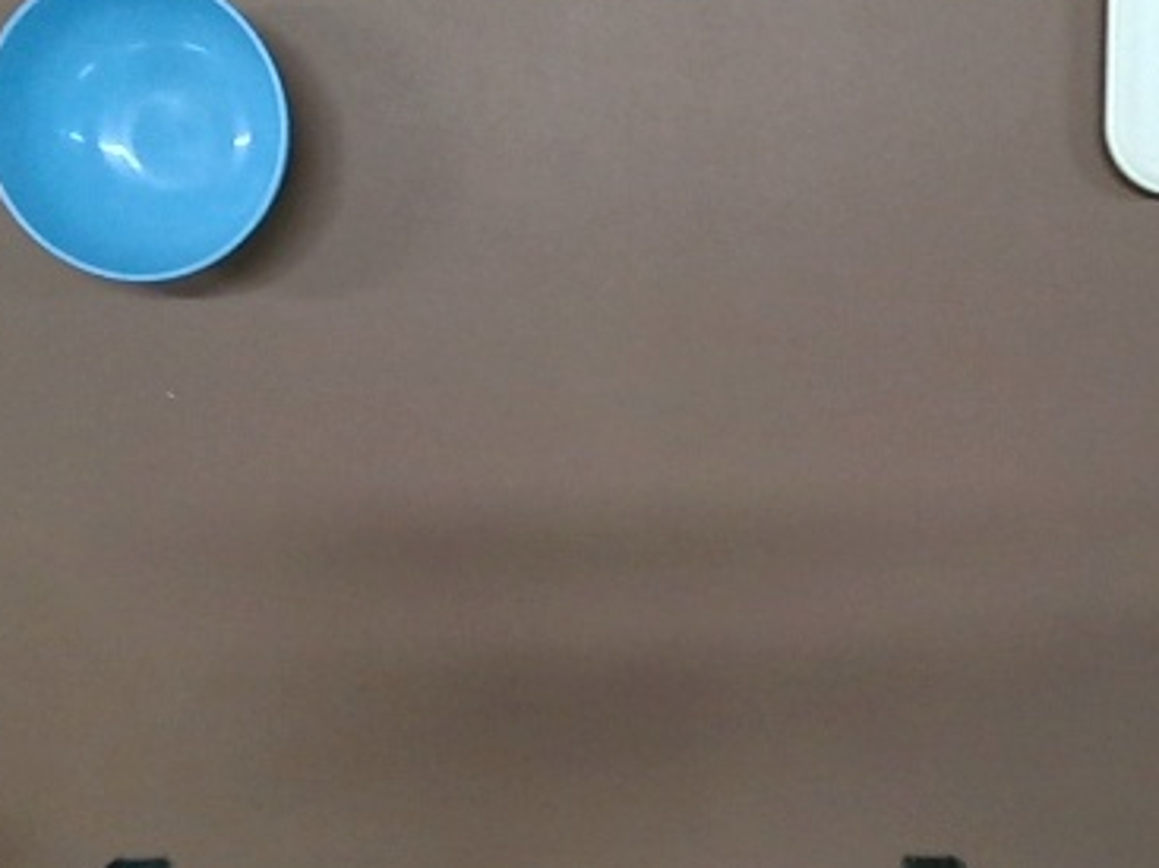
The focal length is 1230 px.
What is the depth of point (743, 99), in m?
0.572
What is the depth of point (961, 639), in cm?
60.9
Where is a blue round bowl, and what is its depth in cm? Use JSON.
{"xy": [127, 93], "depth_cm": 56.5}
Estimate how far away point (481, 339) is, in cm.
59.0
